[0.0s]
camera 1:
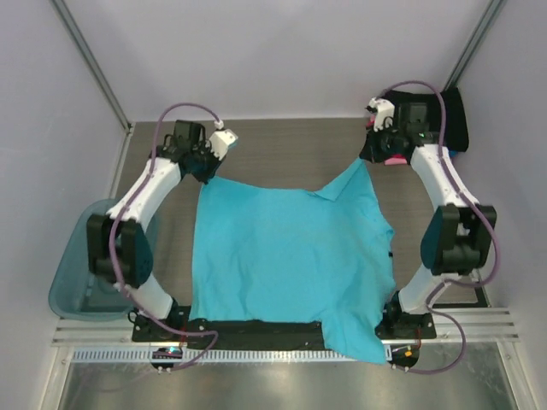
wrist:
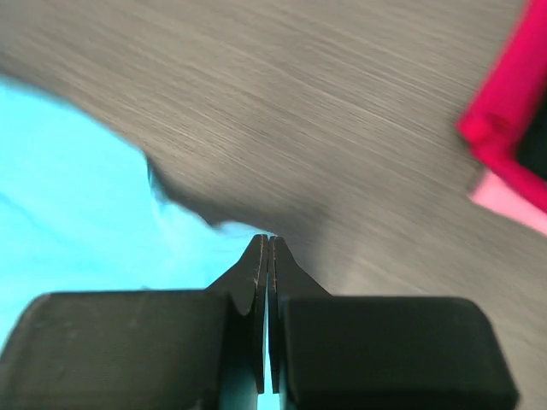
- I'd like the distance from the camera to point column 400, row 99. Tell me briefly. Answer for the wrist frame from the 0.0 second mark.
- The distance between the lens and point column 400, row 99 is 30.6 centimetres.
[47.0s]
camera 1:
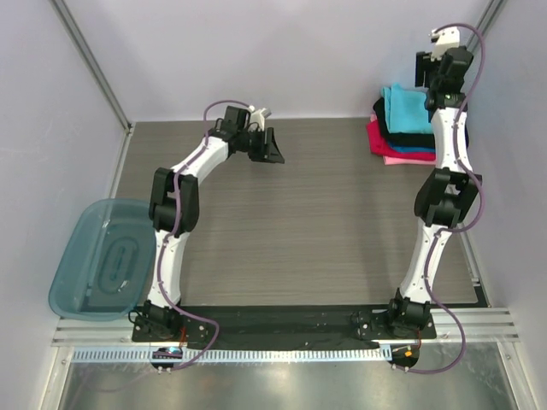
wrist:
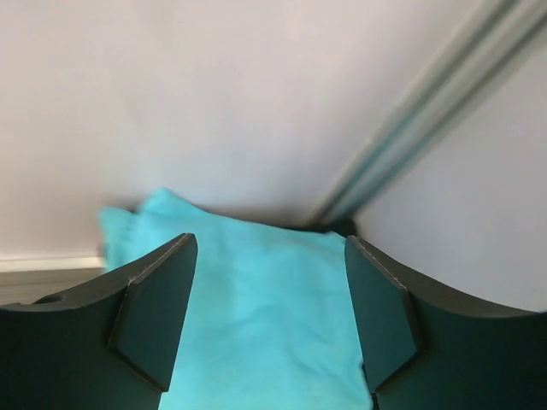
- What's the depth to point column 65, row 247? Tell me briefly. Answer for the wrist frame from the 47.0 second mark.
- Point column 65, row 247 is at a depth of 37.6 centimetres.
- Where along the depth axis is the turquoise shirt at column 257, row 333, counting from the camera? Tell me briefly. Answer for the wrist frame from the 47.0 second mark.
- The turquoise shirt at column 257, row 333 has a depth from the camera of 29.9 centimetres.
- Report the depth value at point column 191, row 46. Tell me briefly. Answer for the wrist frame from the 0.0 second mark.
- Measured from the camera, point column 191, row 46 is 33.5 centimetres away.
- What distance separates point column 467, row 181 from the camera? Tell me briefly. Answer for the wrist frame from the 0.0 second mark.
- Point column 467, row 181 appears at a camera distance of 29.8 centimetres.
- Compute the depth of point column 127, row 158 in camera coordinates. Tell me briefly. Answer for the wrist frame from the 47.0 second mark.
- The depth of point column 127, row 158 is 26.4 centimetres.
